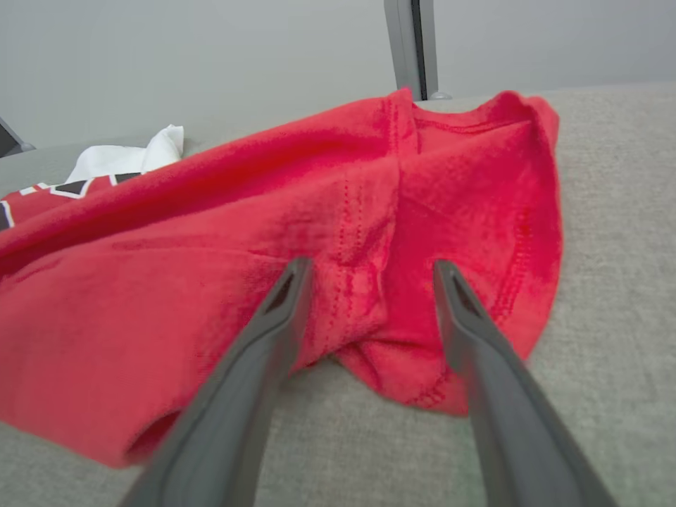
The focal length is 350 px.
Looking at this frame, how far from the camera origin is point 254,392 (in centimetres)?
7.0

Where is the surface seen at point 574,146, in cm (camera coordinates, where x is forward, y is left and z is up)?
(17.0, -12.7, 5.8)

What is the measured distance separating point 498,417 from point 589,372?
0.054 metres

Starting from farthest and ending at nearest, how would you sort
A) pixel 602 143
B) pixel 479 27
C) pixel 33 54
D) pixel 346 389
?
pixel 33 54 > pixel 479 27 > pixel 602 143 > pixel 346 389

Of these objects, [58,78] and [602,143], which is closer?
[602,143]

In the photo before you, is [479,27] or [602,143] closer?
[602,143]

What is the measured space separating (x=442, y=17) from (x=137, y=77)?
564 mm

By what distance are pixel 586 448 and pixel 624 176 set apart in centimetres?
12.8

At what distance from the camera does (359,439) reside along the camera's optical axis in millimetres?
99

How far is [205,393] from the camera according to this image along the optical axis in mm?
67

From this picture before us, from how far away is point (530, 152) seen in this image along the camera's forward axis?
13.9 cm

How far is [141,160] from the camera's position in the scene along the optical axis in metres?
0.272

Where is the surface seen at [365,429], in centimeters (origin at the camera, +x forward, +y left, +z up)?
(10.1, -0.8, -5.1)

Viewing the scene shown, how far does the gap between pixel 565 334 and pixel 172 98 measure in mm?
772

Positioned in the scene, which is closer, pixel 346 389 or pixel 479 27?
pixel 346 389

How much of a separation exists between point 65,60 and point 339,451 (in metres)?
0.905

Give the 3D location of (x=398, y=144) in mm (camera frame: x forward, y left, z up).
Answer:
(152, -27, 49)

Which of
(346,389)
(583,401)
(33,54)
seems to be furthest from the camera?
(33,54)

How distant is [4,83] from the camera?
0.791 m

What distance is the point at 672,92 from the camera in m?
0.197

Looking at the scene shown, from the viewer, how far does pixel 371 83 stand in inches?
21.58

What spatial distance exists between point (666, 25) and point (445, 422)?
57.6 cm

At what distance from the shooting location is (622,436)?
80 mm
